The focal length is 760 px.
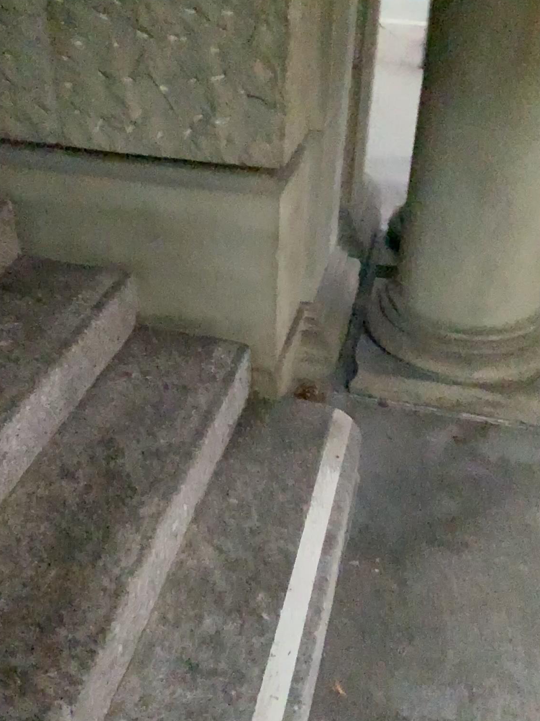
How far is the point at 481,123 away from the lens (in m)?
1.85

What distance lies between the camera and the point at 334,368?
2.36 m

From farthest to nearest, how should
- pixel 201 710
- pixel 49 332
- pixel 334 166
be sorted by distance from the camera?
pixel 334 166, pixel 49 332, pixel 201 710

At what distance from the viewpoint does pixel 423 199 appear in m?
2.07

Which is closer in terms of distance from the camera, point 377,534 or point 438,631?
point 438,631

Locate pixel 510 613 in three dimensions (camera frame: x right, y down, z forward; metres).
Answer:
(0.51, 0.53, 1.65)

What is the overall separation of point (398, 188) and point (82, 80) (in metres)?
1.65

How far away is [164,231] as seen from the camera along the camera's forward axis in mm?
1813

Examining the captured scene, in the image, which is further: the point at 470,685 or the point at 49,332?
the point at 49,332

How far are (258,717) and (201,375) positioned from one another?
77 cm

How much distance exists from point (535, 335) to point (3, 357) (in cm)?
144

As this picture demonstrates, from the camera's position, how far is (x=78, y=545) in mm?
1377

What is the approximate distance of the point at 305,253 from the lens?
6.99 ft

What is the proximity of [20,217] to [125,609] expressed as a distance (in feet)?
3.41

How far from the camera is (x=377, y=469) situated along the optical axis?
6.63 feet

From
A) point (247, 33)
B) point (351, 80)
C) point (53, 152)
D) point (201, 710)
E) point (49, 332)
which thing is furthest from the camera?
point (351, 80)

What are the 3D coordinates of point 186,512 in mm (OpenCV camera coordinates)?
(-176, 319, 1612)

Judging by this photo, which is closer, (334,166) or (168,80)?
(168,80)

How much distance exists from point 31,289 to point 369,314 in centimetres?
101

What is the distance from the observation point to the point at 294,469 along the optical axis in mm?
1768

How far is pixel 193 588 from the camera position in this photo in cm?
150

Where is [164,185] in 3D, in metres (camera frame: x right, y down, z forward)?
(-0.25, -0.41, 1.76)

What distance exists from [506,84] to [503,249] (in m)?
0.44
